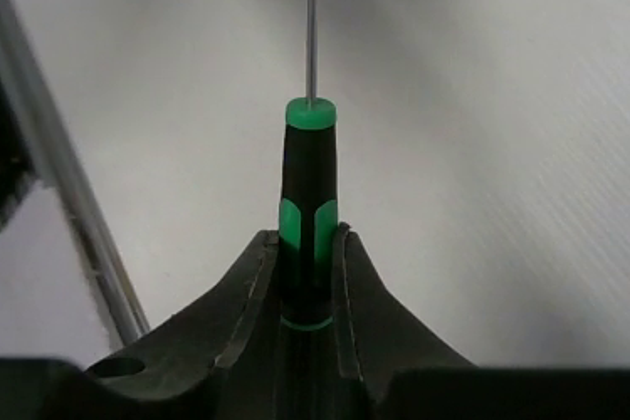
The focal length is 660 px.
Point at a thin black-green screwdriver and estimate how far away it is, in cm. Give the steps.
Location: (309, 163)
Edge pixels: (284, 150), (334, 151)
Size in pixels = sqrt((334 - 284)^2 + (151 - 150)^2) = 50 px
Physical size: about 1.0 cm
Distance from the camera = focal length * physical size / size in pixels = 660 * 1.0 / 50 = 13.2 cm
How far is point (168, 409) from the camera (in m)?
0.05
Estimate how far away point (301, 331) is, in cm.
14.0
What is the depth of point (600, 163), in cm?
25.1
